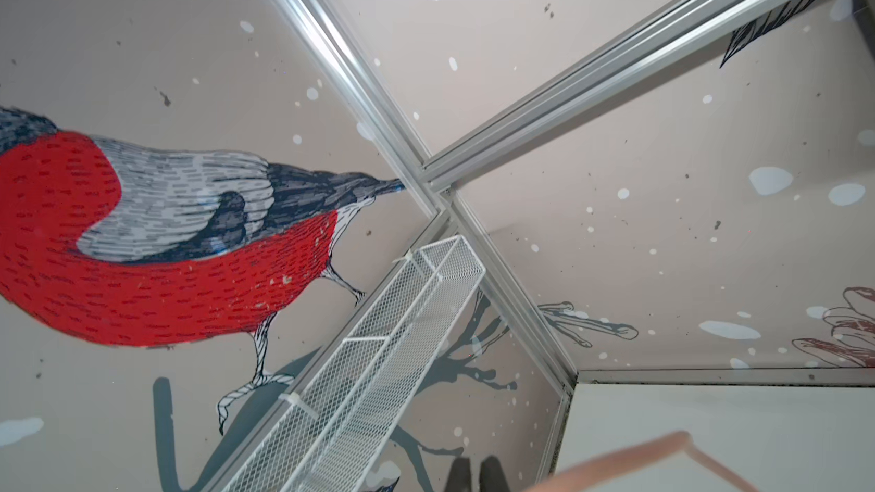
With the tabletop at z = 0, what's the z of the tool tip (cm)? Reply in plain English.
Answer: The fingertips are 39.9 centimeters off the tabletop.
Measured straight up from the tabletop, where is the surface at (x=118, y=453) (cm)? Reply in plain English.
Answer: Measured up from the tabletop, the surface at (x=118, y=453) is at 42.7 centimeters.
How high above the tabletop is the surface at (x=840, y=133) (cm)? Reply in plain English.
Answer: Relative to the tabletop, the height of the surface at (x=840, y=133) is 25.7 centimeters.
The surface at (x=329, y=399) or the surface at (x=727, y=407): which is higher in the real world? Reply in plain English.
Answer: Of the surface at (x=329, y=399) and the surface at (x=727, y=407), the surface at (x=329, y=399) is higher.
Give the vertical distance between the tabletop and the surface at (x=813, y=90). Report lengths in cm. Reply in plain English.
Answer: Measured up from the tabletop, the surface at (x=813, y=90) is at 30.1 centimeters.
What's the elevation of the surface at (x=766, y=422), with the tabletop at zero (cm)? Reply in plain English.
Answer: Measured up from the tabletop, the surface at (x=766, y=422) is at 0.0 centimeters.
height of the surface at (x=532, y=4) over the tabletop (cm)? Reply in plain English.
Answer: Relative to the tabletop, the height of the surface at (x=532, y=4) is 48.3 centimeters.
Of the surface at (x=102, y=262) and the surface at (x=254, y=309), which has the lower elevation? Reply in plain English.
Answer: Of the surface at (x=102, y=262) and the surface at (x=254, y=309), the surface at (x=254, y=309) is lower.
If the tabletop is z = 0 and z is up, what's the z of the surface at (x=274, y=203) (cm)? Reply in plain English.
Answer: Relative to the tabletop, the height of the surface at (x=274, y=203) is 49.4 centimeters.
